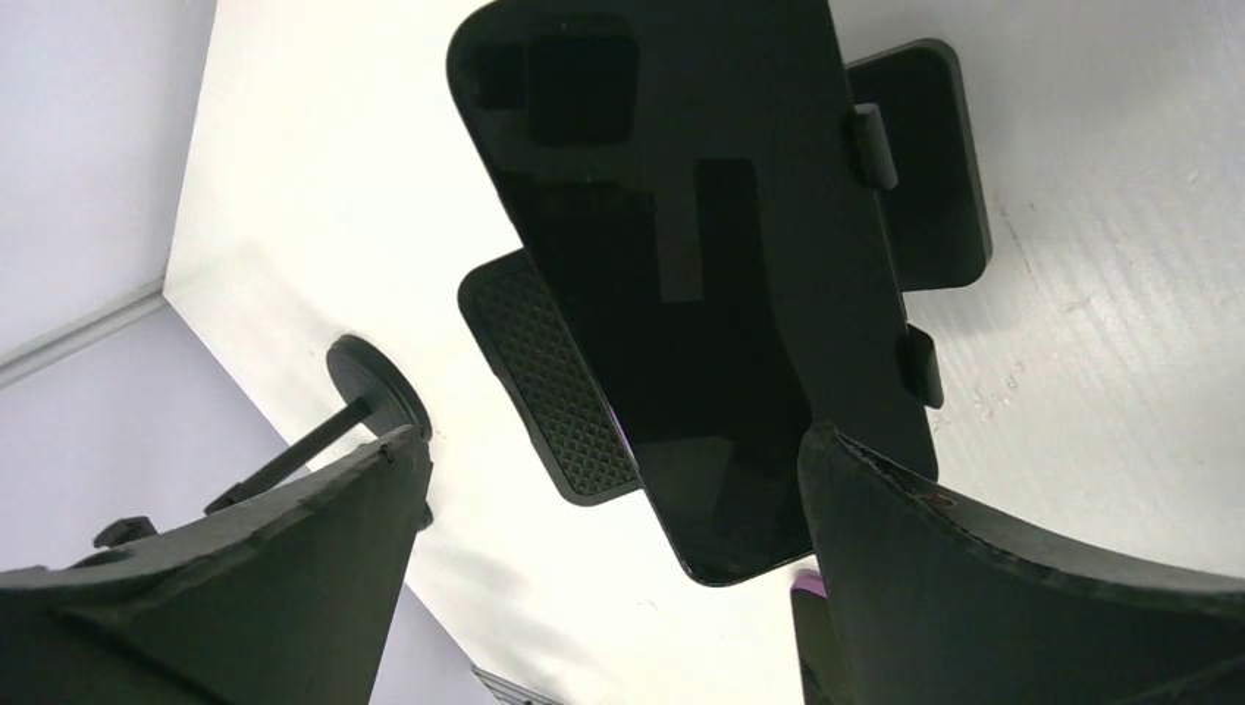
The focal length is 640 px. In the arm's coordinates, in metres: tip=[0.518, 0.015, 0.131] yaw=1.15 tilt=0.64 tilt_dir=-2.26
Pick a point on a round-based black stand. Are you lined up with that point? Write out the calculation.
Round-based black stand: pixel (382, 400)
Spot straight below the gripper: (804, 238)
Error right in the image ~ -0.304 m
Error up in the image ~ -0.244 m
Image right, in the arm's axes = (cos(yaw), sin(yaw)) = (cos(1.15), sin(1.15)) = (0.408, 0.913)
Image up, in the arm's axes = (-sin(yaw), cos(yaw)) = (-0.913, 0.408)
Move = error right * image right + error up * image up = -0.304 * (0.408, 0.913) + (-0.244) * (-0.913, 0.408) = (0.099, -0.377) m
New position = tip + move = (0.518, 0.015) + (0.099, -0.377) = (0.617, -0.362) m
Distance to move = sqrt(0.099**2 + (-0.377)**2) = 0.390 m
Lined up (within 0.02 m)? 0.390 >= 0.02, so no
